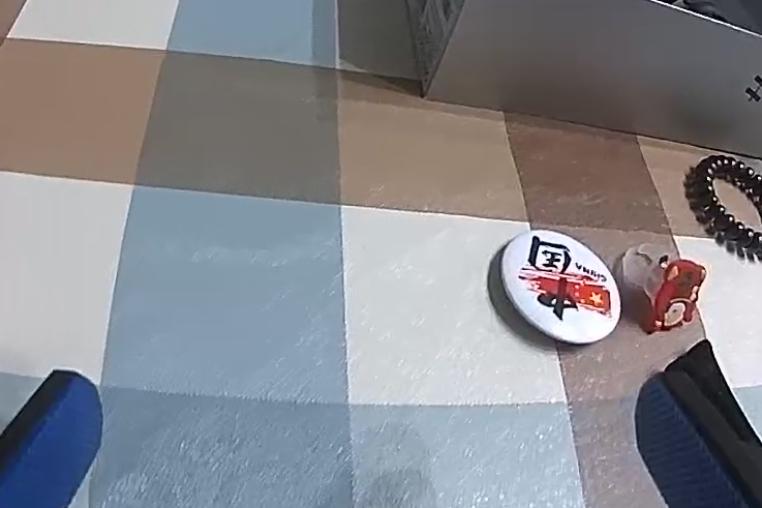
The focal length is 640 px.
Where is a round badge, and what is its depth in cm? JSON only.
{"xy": [553, 276], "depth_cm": 19.1}
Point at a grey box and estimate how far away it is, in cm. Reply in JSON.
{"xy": [508, 33], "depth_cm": 21.0}
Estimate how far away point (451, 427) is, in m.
0.161
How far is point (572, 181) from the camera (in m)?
0.228
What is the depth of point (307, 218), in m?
0.191
